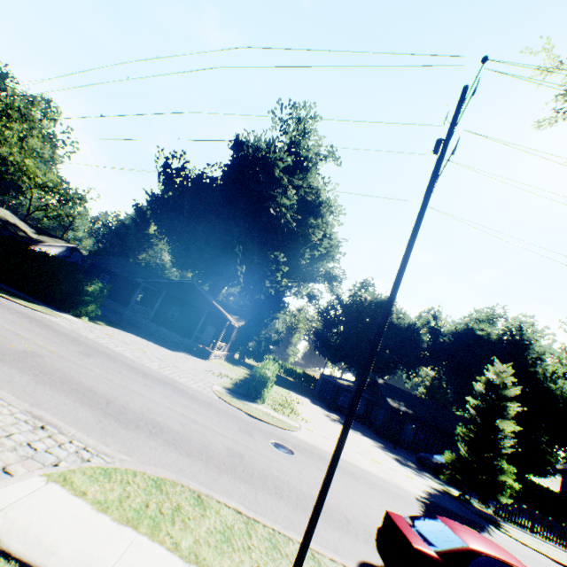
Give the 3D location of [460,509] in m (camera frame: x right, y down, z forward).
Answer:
(9.33, 11.95, 14.97)

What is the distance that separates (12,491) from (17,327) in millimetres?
10913

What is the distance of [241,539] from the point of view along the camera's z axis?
5.41 meters

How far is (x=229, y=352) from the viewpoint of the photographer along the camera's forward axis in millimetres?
37344

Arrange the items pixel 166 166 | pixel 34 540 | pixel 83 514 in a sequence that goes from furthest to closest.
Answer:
1. pixel 166 166
2. pixel 83 514
3. pixel 34 540

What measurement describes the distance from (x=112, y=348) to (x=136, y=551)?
13.8m

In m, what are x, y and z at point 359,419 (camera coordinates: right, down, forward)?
(9.18, 16.47, 34.34)

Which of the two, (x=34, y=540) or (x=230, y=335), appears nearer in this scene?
(x=34, y=540)

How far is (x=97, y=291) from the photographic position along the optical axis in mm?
20500

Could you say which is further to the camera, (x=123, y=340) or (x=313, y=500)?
(x=123, y=340)

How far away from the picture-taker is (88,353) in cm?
1310

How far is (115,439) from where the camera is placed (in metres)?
7.00

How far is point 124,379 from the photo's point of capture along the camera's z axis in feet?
38.4

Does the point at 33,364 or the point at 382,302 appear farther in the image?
the point at 382,302

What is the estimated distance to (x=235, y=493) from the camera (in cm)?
712

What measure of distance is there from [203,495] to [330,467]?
9.78 ft

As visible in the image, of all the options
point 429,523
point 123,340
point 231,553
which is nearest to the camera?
point 231,553

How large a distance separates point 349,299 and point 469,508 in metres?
44.6

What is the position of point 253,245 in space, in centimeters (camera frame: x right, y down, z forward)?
(-386, -490, 3688)

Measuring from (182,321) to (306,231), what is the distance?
1983cm

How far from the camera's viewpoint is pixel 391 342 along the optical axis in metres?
55.5

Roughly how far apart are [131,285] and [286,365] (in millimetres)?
35768

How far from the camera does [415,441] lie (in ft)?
87.3
